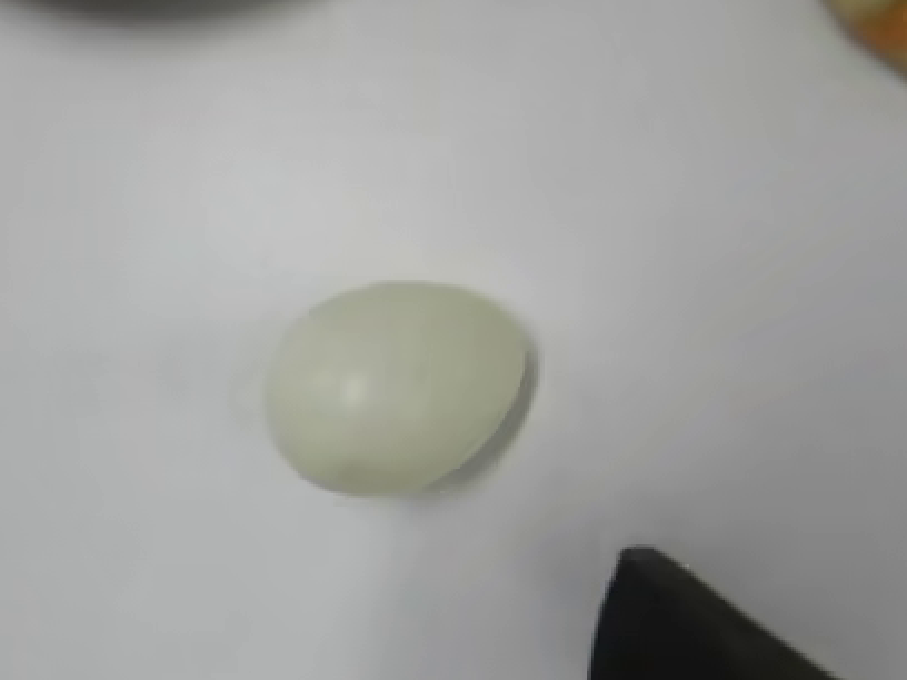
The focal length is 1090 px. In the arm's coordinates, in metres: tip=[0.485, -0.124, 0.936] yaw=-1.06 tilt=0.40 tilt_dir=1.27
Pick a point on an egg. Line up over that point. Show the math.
Egg: pixel (392, 387)
Going straight down, the gripper lands at: (435, 464)
Gap right in the image: about -0.010 m
Gap up in the image: about 0.016 m
Image right, in the arm's axes = (cos(yaw), sin(yaw)) = (cos(-1.06), sin(-1.06)) = (0.489, -0.872)
Image up, in the arm's axes = (-sin(yaw), cos(yaw)) = (0.872, 0.489)
Move = gap right * image right + gap up * image up = -0.010 * (0.489, -0.872) + 0.016 * (0.872, 0.489) = (0.009, 0.017) m
New position = tip + move = (0.485, -0.124) + (0.009, 0.017) = (0.494, -0.107) m
Length of the move = sqrt(0.009^2 + 0.017^2) = 0.019 m
Lined up before moving (within 0.02 m)? 0.019 < 0.02, so yes
